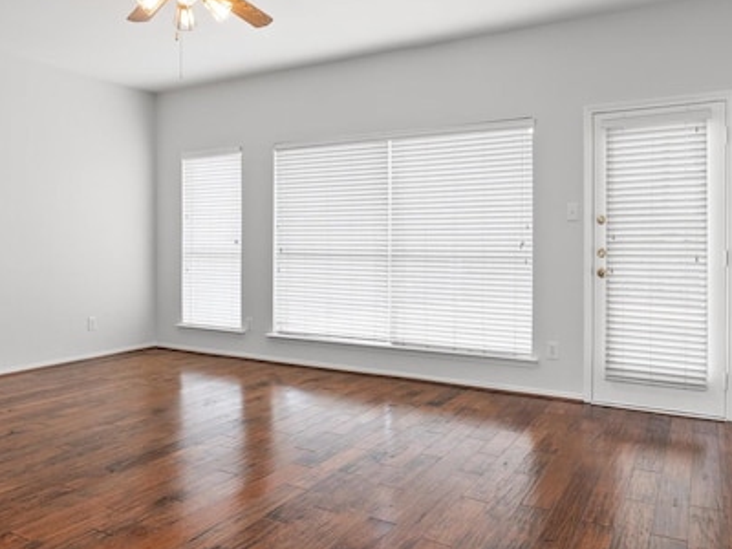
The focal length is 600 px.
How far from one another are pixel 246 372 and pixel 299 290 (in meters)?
0.90

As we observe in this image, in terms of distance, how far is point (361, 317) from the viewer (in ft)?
17.6

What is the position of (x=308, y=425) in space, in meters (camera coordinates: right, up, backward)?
(-0.37, -0.95, -3.82)

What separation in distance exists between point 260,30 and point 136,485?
133 inches

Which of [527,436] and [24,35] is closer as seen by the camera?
[527,436]

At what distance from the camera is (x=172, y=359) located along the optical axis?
19.7ft

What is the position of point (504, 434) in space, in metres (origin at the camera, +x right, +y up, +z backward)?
(0.83, -0.95, -3.63)

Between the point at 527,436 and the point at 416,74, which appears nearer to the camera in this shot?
the point at 527,436

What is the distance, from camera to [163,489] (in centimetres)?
283

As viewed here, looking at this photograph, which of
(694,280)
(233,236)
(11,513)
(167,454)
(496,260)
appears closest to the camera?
(11,513)

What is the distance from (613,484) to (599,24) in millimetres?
3122

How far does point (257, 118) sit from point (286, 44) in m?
1.10

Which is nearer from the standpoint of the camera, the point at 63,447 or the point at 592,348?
the point at 63,447

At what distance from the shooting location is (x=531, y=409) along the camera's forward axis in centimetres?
419

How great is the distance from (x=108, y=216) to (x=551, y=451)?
4899 mm

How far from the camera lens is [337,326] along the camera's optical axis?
5493 mm

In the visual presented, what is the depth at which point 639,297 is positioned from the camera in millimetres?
4148

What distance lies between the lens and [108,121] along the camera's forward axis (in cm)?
608

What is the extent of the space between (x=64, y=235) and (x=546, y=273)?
14.6 feet

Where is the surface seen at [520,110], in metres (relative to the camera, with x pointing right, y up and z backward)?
(1.19, 1.26, -4.52)

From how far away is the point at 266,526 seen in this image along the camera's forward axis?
97.5 inches

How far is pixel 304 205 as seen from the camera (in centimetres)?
562

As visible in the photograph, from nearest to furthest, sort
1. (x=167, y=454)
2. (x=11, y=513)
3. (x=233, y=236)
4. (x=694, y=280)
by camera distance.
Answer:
(x=11, y=513) → (x=167, y=454) → (x=694, y=280) → (x=233, y=236)
